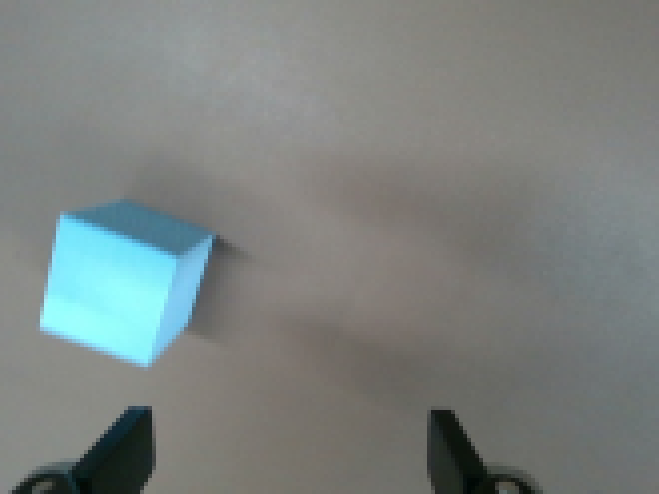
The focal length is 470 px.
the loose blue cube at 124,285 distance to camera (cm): 22.3
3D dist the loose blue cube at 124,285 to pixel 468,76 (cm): 20.4
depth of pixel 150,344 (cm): 22.9
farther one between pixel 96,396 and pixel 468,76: pixel 96,396
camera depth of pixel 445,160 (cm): 25.9
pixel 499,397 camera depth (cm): 28.7
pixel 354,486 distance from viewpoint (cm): 30.7
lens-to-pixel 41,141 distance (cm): 27.0
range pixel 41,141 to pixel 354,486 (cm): 29.1
